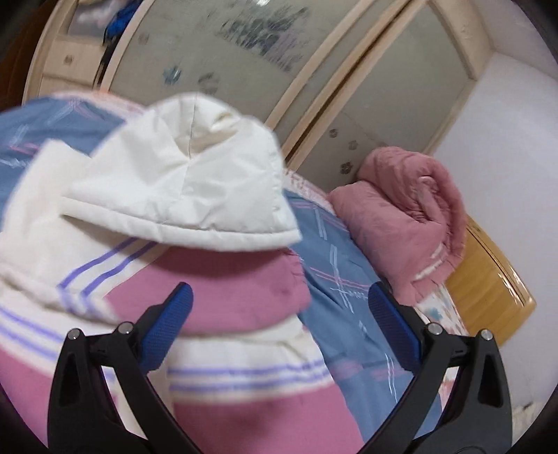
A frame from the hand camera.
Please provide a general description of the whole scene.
The photograph shows a tilted view of what appears to be a bed with a pale panelled headboard behind it. A folded white fabric item rests on top of pink and striped fabrics, with blue fabric beneath and a bundled fabric item at the right. Two dark gripper fingers with blue inner pads are visible along the lower edge.

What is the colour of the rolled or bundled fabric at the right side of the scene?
The bundled fabric at the right is pink.

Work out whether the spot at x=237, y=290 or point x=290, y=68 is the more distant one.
point x=290, y=68

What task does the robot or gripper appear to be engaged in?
It appears to be tidying or arranging soft fabric items, such as bedding.

